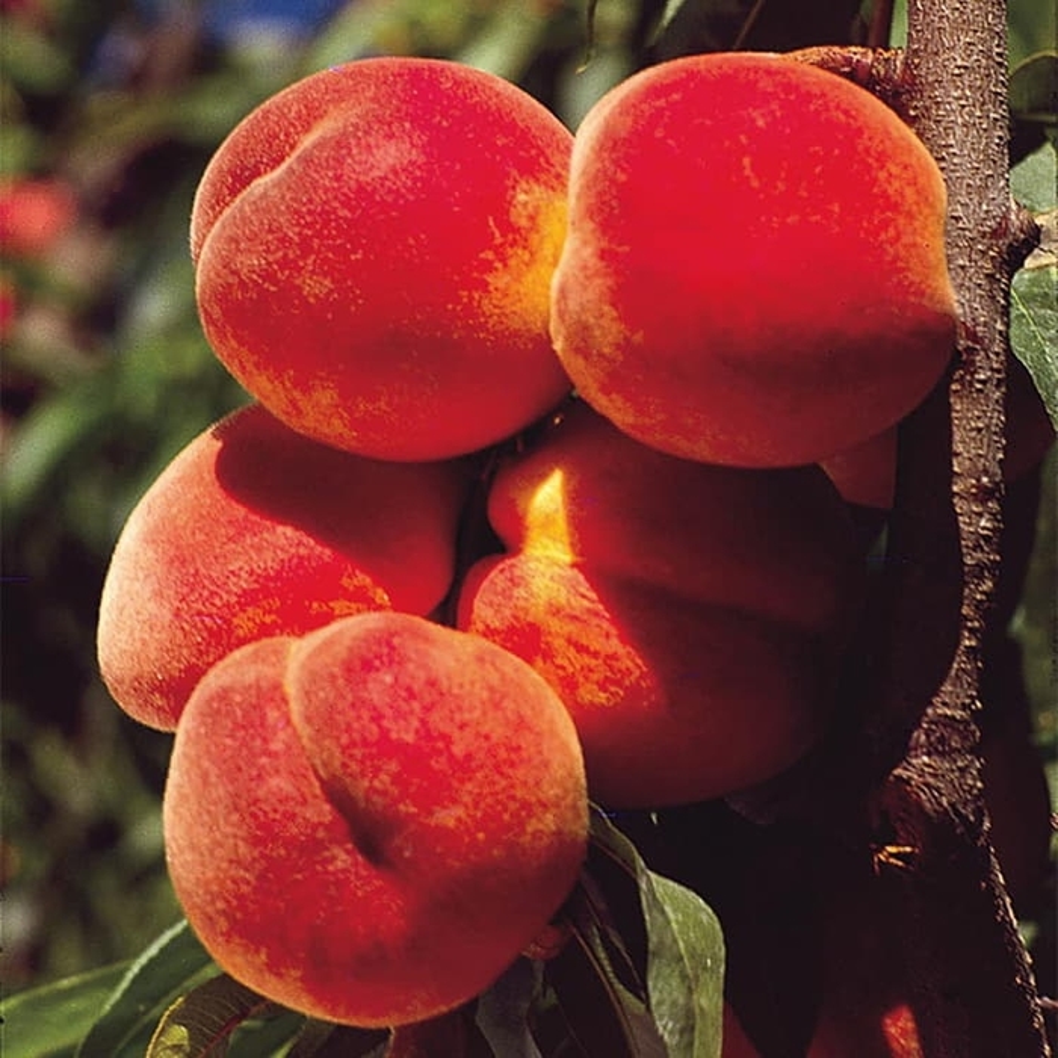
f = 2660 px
The estimated width of the peach cluster at pixel (507,501) is 13.4 centimeters.
The estimated width of the ripe peach at pixel (372,815) is 7.2 centimeters.
The real-world length of the peach cluster at pixel (507,501) comes to approximately 18.9 centimeters.
